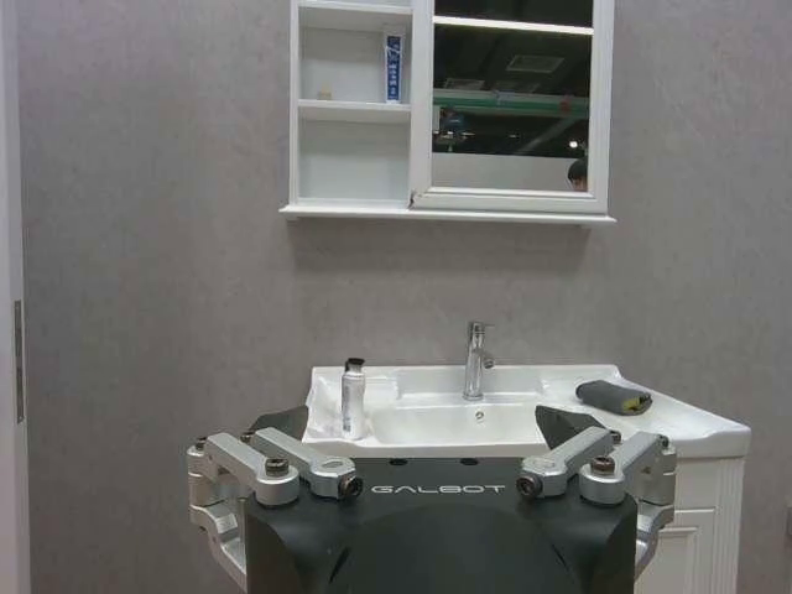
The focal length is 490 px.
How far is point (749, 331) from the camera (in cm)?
136.0
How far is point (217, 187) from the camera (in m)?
1.20
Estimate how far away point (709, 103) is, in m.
1.30
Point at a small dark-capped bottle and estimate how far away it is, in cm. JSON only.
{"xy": [354, 400], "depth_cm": 90.2}
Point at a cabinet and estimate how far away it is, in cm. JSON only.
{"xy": [354, 161], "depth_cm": 122.2}
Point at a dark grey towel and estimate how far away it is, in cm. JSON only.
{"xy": [613, 397], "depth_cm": 110.6}
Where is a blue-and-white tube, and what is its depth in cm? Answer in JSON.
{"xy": [391, 67], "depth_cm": 117.1}
